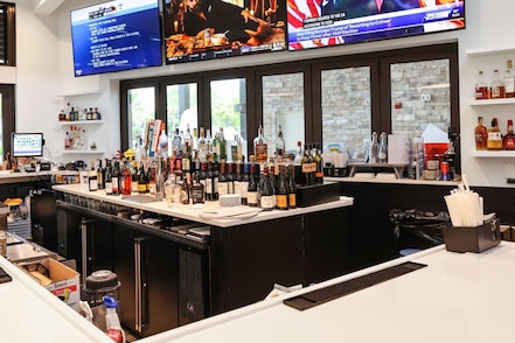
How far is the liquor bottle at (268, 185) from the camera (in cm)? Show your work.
Edge pixels: (265, 165), (268, 210)
Real size ≈ 28.0 cm
Size in pixels = √((268 - 265)² + (210 - 165)²) = 45 px
Focal length ≈ 470 px
Depth = focal length × real size / size in pixels = 470 × 28.0 / 45 = 292.4 cm
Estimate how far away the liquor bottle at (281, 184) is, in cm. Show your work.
Edge pixels: (280, 164), (282, 209)
Real size ≈ 27.7 cm
Size in pixels = √((282 - 280)² + (209 - 164)²) = 45 px
Depth = focal length × real size / size in pixels = 470 × 27.7 / 45 = 289.3 cm
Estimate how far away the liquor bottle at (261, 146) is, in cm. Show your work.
Edge pixels: (260, 125), (262, 163)
Real size ≈ 28.2 cm
Size in pixels = √((262 - 260)² + (163 - 125)²) = 38 px
Depth = focal length × real size / size in pixels = 470 × 28.2 / 38 = 348.8 cm
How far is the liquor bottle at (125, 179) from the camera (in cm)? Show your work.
Edge pixels: (126, 162), (126, 196)
Real size ≈ 26.0 cm
Size in pixels = 196 - 162 = 34 px
Depth = focal length × real size / size in pixels = 470 × 26.0 / 34 = 359.4 cm
